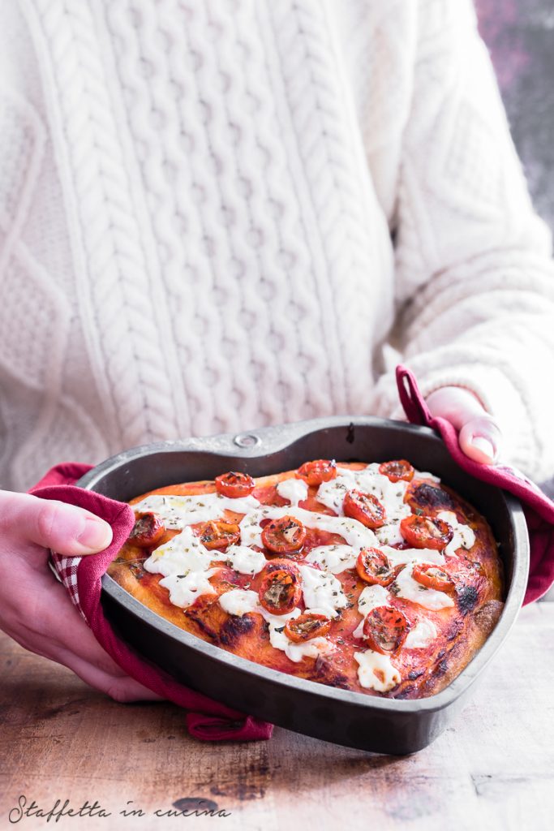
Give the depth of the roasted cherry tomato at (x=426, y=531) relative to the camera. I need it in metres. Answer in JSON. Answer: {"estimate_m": 0.645}
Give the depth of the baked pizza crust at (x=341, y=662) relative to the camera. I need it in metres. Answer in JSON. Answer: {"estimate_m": 0.564}
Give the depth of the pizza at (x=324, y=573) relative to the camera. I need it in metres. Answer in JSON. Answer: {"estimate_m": 0.616}
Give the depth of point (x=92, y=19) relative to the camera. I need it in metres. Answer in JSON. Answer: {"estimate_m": 0.843}
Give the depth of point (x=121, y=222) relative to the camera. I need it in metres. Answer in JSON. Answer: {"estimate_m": 0.852}
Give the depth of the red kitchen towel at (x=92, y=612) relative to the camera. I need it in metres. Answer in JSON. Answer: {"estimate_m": 0.589}
